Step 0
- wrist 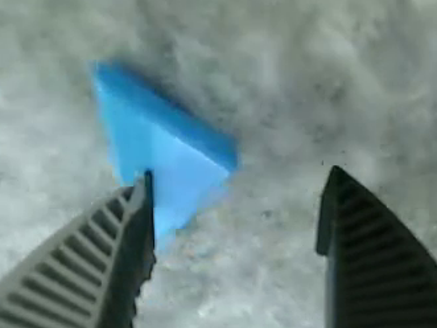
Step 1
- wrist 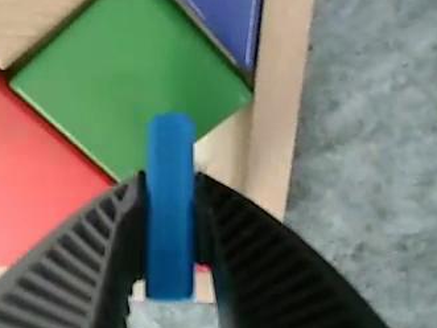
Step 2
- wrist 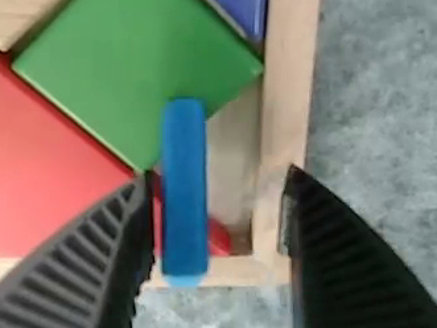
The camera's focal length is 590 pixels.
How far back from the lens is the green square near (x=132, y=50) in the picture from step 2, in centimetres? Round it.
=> approximately 11 cm
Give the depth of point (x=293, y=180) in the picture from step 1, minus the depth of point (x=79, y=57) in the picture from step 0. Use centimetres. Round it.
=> 3 cm
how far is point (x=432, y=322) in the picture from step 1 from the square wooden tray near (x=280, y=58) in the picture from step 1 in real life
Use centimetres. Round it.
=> approximately 9 cm
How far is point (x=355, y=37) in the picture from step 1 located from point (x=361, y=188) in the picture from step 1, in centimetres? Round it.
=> approximately 4 cm
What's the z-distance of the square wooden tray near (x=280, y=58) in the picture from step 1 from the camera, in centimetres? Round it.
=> approximately 12 cm
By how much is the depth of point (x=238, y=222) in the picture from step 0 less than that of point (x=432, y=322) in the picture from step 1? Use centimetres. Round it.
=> 4 cm
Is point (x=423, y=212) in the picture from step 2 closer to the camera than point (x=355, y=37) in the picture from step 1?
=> no
